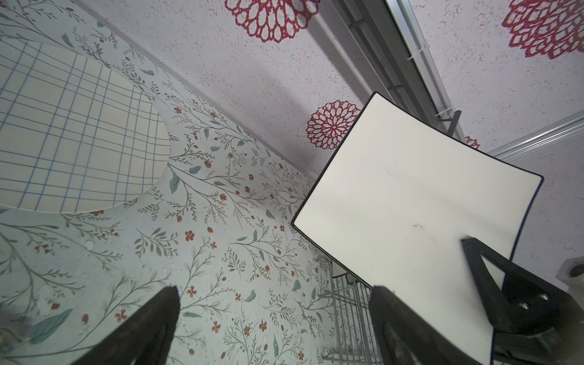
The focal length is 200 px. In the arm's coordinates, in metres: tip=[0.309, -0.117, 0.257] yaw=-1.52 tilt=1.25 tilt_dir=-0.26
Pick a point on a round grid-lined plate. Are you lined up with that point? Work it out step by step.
Round grid-lined plate: pixel (86, 145)
Going straight down, the gripper lands at: (124, 334)
Error right in the picture ≈ -0.130 m
Error up in the picture ≈ 0.205 m
Picture right, in the arm's axes = (cos(yaw), sin(yaw)) = (cos(-1.52), sin(-1.52)) = (0.051, -0.999)
Picture up, in the arm's axes = (-sin(yaw), cos(yaw)) = (0.999, 0.051)
Move = error right · picture right + error up · picture up = -0.130 · (0.051, -0.999) + 0.205 · (0.999, 0.051) = (0.198, 0.140) m
Target = tip + move = (0.309, -0.117) + (0.198, 0.140) = (0.507, 0.023) m
Length of the move = √(0.198² + 0.140²) = 0.242 m
Lined up (within 0.02 m)? 0.242 ≥ 0.02, so no
